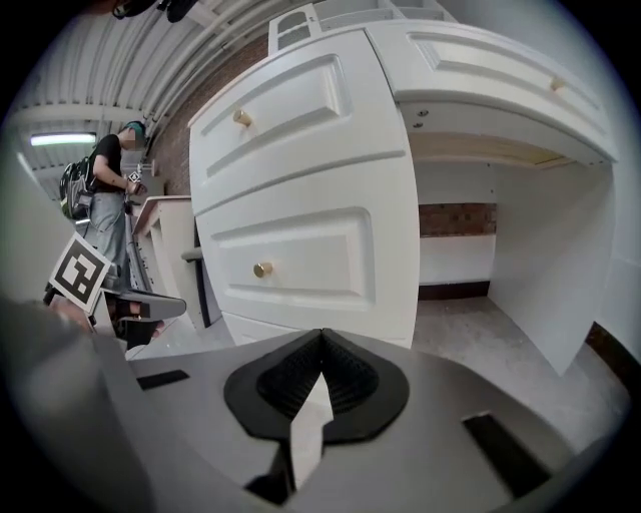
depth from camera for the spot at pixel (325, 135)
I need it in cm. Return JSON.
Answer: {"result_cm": 14.5}
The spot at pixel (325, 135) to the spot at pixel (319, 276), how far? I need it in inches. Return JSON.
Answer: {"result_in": 6.6}
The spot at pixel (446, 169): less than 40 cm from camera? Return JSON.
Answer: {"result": false}
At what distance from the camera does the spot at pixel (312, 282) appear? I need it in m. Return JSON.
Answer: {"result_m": 0.197}
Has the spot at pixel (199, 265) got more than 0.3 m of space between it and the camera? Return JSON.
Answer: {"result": true}
